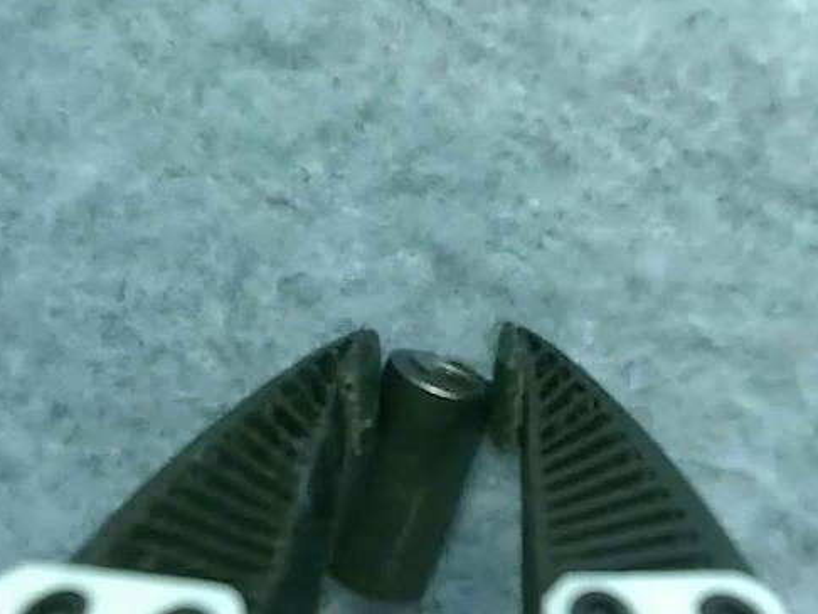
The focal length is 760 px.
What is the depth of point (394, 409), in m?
0.113
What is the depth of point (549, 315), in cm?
11.9
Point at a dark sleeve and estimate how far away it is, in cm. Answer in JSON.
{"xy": [416, 485], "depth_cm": 11.3}
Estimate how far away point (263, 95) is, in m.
0.121
